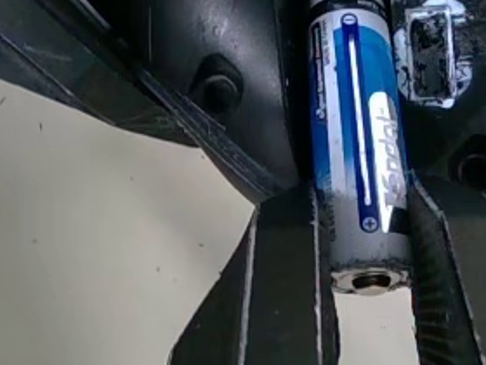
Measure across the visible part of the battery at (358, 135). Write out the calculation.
Actual size ≈ 1.3 cm
Opposite edges: (312, 139), (399, 132)
Size in the image = √((399 − 312)² + (139 − 132)²) = 87 px
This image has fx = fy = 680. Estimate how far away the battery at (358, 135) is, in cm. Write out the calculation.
Distance = focal length × actual size ÷ size in the image = 680 × 1.3 ÷ 87 = 10.2 cm
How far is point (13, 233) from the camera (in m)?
0.135
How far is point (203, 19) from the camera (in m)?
0.110
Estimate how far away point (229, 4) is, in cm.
11.0
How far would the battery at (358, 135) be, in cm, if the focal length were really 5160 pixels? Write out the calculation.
Distance = focal length × actual size ÷ size in the image = 5160 × 1.3 ÷ 87 = 77.1 cm
